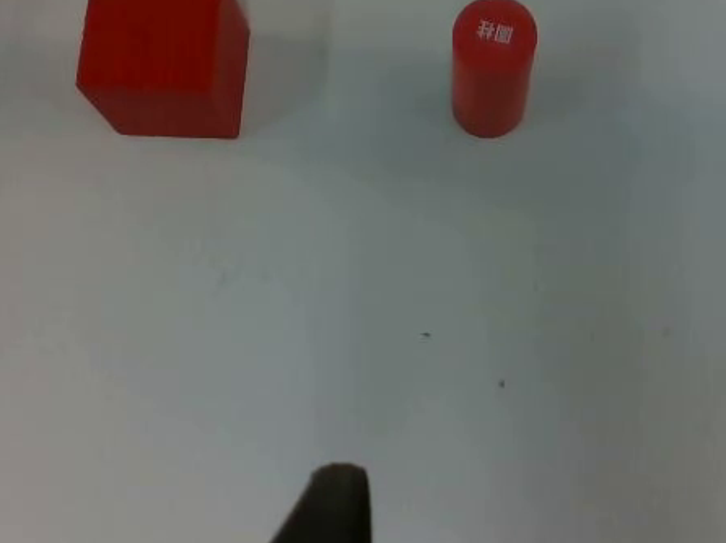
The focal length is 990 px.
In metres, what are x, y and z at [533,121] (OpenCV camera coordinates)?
(0.068, -0.060, 0.392)

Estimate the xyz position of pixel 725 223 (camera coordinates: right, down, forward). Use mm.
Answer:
(138, -18, 373)

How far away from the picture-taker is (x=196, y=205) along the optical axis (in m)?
0.40

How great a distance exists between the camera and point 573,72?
0.40 metres

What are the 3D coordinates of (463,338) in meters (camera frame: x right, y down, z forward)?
(0.038, 0.025, 0.370)

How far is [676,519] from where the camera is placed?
0.34 metres

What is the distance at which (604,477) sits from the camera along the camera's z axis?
352 millimetres

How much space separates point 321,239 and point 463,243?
0.06 meters

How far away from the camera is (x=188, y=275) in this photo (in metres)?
0.39

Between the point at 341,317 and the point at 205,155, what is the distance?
87mm

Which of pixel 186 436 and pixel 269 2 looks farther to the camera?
pixel 269 2

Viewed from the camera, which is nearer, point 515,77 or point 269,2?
point 515,77

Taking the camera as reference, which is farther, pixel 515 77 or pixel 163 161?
pixel 163 161

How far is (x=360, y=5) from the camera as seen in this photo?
41.3 cm

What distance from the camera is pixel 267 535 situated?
0.36 m

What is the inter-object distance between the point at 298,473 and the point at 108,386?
0.08 metres

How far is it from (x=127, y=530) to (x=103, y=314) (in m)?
0.08

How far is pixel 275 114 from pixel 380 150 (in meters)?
0.04

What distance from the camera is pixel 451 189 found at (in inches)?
15.23

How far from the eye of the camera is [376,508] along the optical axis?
0.36 m

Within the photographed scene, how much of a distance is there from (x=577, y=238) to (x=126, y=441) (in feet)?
0.61
